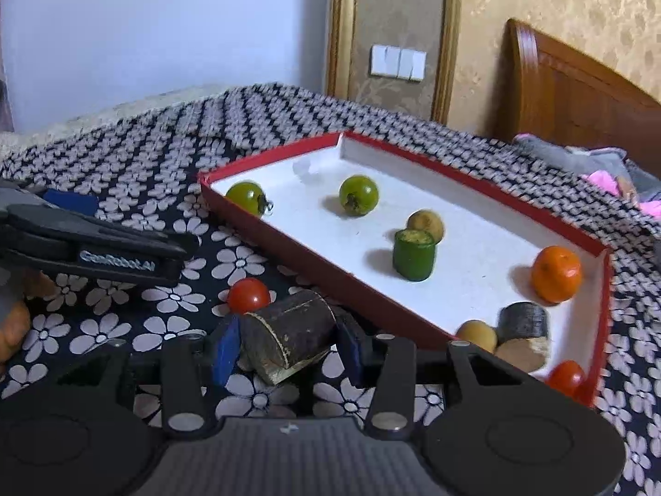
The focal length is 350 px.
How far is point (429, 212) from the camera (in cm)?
24.8
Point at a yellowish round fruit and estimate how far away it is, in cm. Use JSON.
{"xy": [475, 331], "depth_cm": 15.9}
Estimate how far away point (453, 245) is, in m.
0.26
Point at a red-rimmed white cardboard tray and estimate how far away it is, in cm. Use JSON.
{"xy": [495, 233], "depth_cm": 27.1}
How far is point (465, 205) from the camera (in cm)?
30.1
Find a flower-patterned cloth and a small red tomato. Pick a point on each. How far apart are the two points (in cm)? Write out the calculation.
Flower-patterned cloth: pixel (141, 164), depth: about 39.6 cm
Small red tomato: pixel (249, 293), depth: about 19.0 cm
Difference across the image: about 20.2 cm
Depth difference = 39.6 - 19.0 = 20.6 cm
Straight-line distance = sqrt(difference across the image^2 + depth difference^2) = sqrt(20.2^2 + 20.6^2) = 28.9 cm
